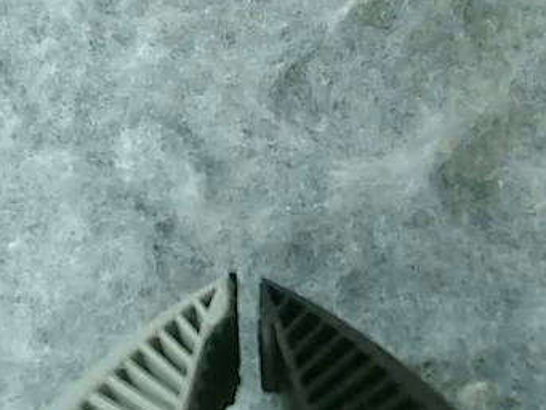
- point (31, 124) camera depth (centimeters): 15
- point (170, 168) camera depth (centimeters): 15
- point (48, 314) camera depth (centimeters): 14
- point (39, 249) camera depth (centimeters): 15
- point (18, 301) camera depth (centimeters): 14
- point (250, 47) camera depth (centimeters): 15
